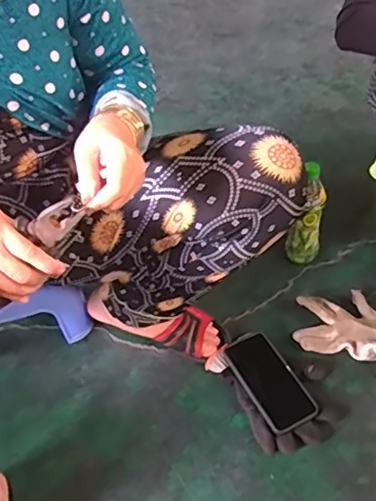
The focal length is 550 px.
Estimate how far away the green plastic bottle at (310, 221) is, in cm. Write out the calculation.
Endpoints: (318, 163), (293, 263)
True span ~ 19.5 cm
Apparent span = sqrt((318 - 293)**2 + (263 - 163)**2) = 103 px
Depth = focal length * true span / apparent span = 550 * 19.5 / 103 = 104.1 cm
